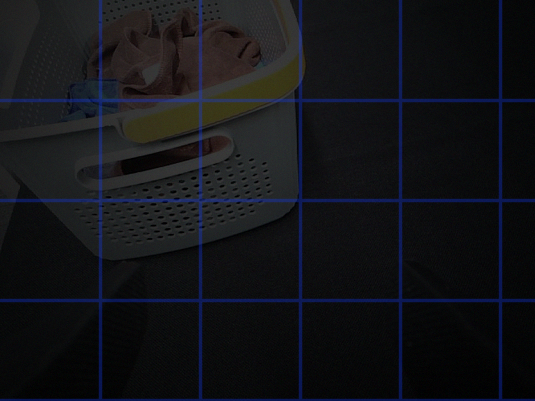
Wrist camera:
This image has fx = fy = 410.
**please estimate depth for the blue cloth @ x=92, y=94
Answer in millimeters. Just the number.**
483

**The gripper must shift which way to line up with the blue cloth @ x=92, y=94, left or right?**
left

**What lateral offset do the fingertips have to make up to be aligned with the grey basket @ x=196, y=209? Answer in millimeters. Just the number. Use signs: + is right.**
-60

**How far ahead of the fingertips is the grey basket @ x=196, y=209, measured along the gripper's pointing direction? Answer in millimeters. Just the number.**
243

